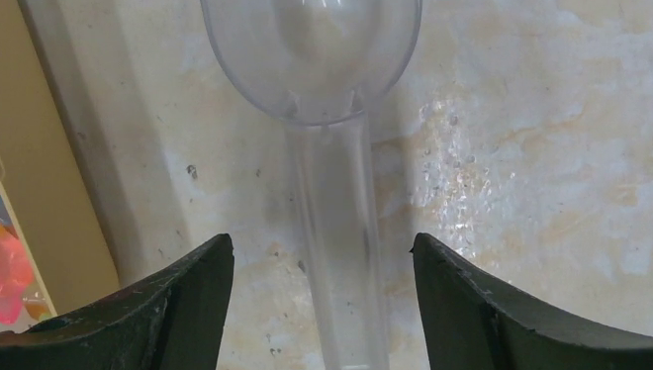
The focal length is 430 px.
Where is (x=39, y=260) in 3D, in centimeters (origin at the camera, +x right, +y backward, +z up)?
(-8.8, -13.1, -2.3)

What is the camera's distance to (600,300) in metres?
0.172

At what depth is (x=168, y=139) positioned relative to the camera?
0.165m

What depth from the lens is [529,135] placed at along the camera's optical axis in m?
0.159

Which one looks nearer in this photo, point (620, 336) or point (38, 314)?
point (620, 336)

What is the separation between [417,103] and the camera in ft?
0.519

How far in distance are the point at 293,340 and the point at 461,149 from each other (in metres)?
0.105

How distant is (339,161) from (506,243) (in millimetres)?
74

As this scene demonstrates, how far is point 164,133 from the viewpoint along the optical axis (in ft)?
0.540

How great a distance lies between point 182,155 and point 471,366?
0.413 feet

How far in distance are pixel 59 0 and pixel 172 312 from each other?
0.430ft

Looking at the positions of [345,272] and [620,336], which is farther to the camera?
[345,272]

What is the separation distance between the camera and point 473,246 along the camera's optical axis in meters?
0.169

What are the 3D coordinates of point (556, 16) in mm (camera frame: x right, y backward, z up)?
(82, -150, 60)

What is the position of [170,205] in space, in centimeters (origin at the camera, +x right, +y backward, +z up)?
(-6.2, -17.1, -0.8)

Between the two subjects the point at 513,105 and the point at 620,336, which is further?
the point at 513,105

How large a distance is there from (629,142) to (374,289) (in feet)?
0.370

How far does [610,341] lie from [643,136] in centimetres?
12.9

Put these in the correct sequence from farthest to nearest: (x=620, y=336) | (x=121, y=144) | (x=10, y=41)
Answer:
(x=121, y=144), (x=10, y=41), (x=620, y=336)

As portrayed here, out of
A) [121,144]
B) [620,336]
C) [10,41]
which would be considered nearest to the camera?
[620,336]

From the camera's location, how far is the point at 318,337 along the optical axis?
0.592ft

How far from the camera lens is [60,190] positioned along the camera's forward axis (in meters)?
0.148

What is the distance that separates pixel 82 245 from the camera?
0.152 m
